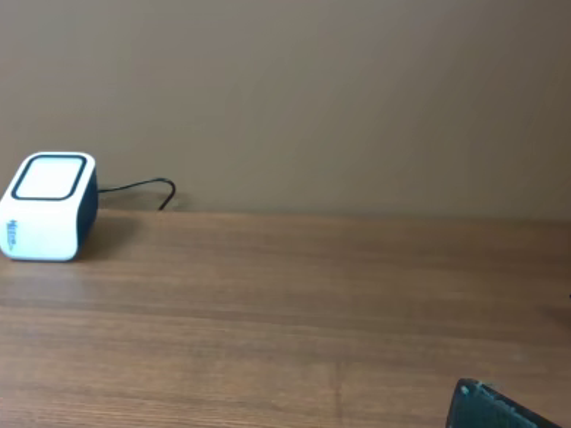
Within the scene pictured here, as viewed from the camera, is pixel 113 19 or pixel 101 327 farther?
pixel 113 19

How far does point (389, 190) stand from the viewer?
0.650m

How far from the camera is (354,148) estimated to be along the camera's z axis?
623 mm

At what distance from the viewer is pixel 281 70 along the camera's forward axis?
1.894ft

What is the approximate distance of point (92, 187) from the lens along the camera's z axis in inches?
20.86

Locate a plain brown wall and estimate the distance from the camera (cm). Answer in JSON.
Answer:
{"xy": [343, 66], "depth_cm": 58.1}

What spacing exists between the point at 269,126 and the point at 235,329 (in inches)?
11.35

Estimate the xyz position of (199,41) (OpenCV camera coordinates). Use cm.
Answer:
(-10.3, -20.4, 55.7)

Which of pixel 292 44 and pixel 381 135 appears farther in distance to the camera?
pixel 381 135

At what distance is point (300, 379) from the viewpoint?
36.2 centimetres

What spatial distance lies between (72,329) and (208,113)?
31.7 centimetres

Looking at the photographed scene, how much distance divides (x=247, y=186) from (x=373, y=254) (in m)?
0.191

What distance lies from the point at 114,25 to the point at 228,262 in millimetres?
310

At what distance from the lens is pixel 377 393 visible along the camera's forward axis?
0.356 meters

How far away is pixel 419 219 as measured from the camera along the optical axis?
66.7 cm

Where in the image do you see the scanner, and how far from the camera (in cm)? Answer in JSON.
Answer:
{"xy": [47, 205], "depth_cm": 47.4}

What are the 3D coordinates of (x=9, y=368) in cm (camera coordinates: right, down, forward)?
(-21.4, 12.1, 33.9)

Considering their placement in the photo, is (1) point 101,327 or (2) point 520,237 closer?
(1) point 101,327

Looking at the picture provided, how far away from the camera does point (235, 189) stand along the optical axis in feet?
2.087
